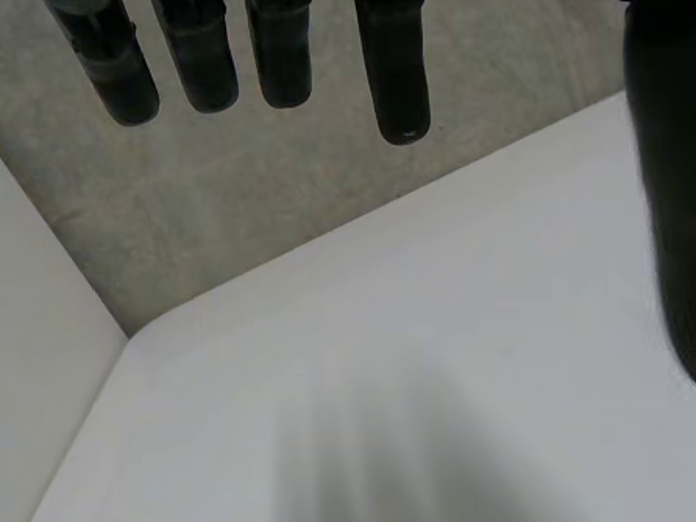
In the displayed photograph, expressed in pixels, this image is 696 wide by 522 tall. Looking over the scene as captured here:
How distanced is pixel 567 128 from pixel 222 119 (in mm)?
352

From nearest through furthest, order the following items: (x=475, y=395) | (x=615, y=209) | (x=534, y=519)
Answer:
1. (x=534, y=519)
2. (x=475, y=395)
3. (x=615, y=209)

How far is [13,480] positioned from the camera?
40.9cm

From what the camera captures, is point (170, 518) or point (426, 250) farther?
point (426, 250)

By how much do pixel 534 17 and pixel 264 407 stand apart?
1.633 feet

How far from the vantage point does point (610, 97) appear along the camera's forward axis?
64.6 centimetres

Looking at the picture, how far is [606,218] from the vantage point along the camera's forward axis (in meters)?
0.384

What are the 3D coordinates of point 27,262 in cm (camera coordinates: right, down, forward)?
(-28.8, 0.2, 57.3)

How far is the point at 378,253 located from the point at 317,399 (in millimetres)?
209

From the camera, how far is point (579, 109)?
26.14 inches

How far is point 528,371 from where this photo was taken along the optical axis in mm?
282

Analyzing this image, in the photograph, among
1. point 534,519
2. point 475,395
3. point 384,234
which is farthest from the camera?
point 384,234

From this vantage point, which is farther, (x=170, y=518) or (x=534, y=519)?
(x=170, y=518)

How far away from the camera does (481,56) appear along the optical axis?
25.34 inches

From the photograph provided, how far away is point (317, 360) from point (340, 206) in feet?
1.002

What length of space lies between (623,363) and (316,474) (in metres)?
0.149

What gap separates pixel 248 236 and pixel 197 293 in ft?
0.282

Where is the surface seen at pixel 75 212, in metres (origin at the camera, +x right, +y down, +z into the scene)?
(-0.279, -0.049, 0.652)

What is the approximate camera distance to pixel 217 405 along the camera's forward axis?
405mm

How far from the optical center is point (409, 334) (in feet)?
1.219

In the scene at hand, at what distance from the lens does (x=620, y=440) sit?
22.0cm

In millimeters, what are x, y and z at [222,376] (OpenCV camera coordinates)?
(-89, 83, 444)
